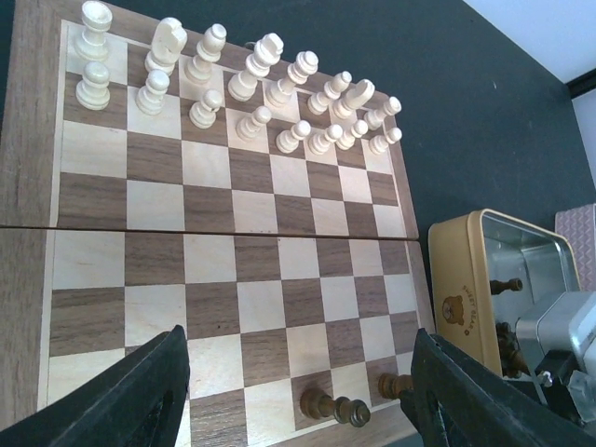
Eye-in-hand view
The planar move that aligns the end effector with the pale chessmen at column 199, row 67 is 2.6 inches to the left and 2.5 inches up.
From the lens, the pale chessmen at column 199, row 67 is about 9.1 inches away.
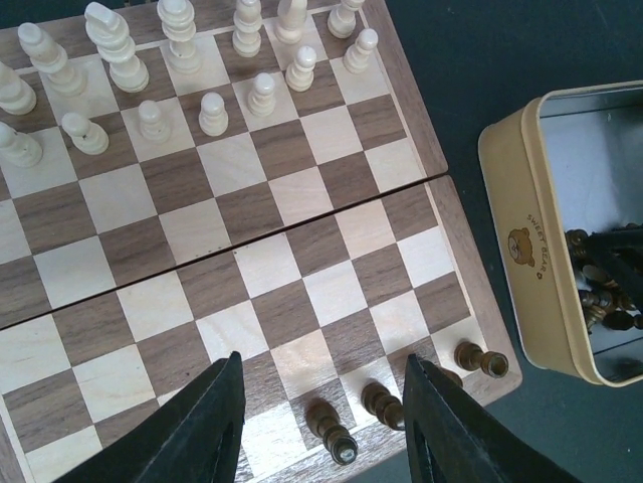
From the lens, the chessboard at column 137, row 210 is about 8.0 inches away.
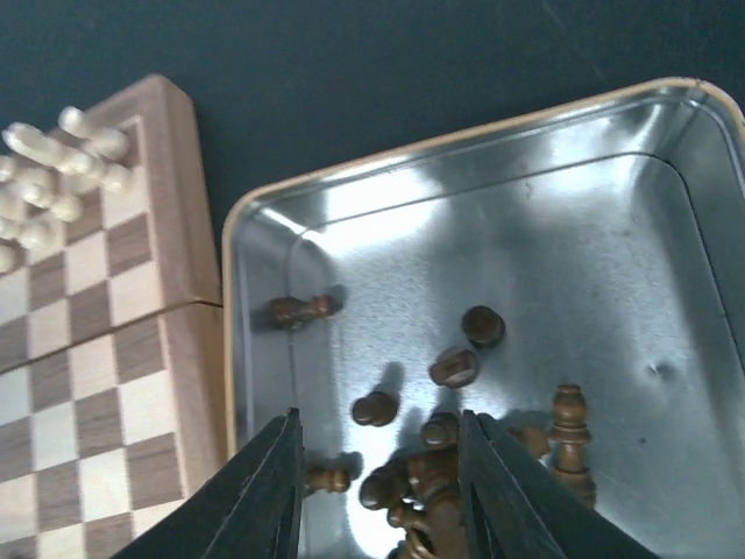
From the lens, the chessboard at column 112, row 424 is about 8.9 inches away.
